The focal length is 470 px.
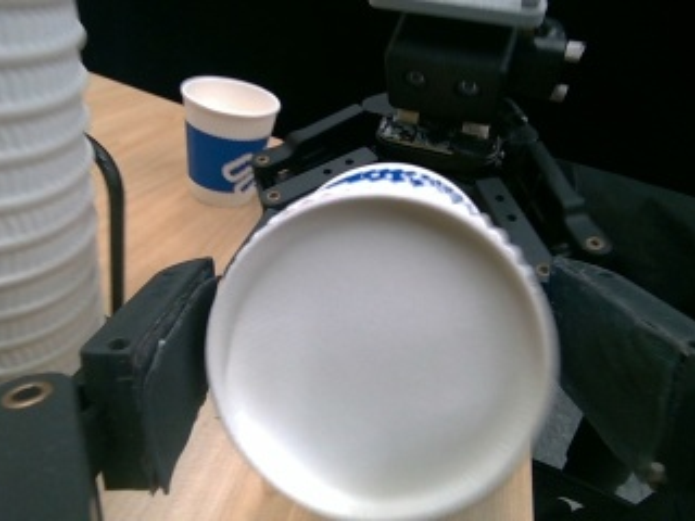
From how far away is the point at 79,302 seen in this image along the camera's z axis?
187 millimetres

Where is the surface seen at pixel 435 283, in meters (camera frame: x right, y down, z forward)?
(0.014, 0.004, 0.078)

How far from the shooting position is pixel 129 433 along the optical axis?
0.07 m

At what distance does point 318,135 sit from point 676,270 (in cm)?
23.3

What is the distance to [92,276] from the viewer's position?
192 millimetres

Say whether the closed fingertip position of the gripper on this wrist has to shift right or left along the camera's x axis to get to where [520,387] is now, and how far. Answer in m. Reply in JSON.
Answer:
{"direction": "right", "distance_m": 0.024}

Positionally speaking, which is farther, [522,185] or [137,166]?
[137,166]

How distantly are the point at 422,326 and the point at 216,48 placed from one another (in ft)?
2.71

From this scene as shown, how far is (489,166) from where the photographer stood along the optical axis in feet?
0.58

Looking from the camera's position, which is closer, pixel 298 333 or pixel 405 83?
pixel 298 333

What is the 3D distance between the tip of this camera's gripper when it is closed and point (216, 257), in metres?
0.26

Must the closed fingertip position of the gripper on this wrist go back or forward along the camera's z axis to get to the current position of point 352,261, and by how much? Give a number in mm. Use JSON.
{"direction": "back", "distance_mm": 35}

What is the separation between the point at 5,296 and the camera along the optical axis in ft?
0.52

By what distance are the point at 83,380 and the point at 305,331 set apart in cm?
3.4

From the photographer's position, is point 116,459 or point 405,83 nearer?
point 116,459

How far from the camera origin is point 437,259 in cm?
7.8

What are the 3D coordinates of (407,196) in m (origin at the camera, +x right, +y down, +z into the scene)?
(0.009, -0.010, 0.075)

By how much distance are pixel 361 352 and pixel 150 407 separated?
0.112 feet

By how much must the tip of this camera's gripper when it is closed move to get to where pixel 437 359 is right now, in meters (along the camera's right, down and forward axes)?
(0.010, 0.009, -0.034)

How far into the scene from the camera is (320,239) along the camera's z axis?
7.8 centimetres

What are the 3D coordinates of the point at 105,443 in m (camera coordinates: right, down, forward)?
(-0.035, 0.027, 0.067)

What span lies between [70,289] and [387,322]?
15.2cm

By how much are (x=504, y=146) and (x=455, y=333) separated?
12.3 cm

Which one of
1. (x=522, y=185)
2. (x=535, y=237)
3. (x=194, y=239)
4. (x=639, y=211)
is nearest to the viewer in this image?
(x=535, y=237)

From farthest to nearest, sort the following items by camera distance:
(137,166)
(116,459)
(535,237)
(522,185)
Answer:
(137,166)
(522,185)
(535,237)
(116,459)

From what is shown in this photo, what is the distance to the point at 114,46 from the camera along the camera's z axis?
0.83m

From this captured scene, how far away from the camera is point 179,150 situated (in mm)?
474
